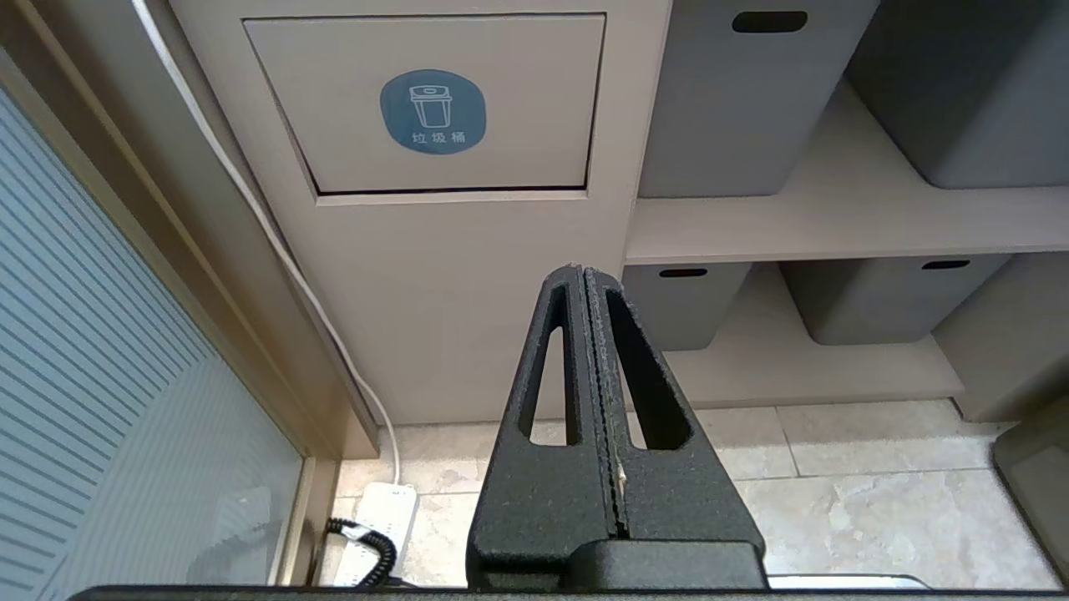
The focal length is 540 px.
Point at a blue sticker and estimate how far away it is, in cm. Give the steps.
Position in the image: (432, 103)
Edges: (382, 111), (485, 111)
Span in the image = 485 − 382 = 103 px
True span ≈ 9.8 cm
Distance = focal length × true span / span in the image = 540 × 9.8 / 103 = 51.4 cm
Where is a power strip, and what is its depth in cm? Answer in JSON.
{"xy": [387, 502], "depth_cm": 92.0}
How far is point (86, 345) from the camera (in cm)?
44.1
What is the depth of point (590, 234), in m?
0.647
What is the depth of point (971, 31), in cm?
69.7
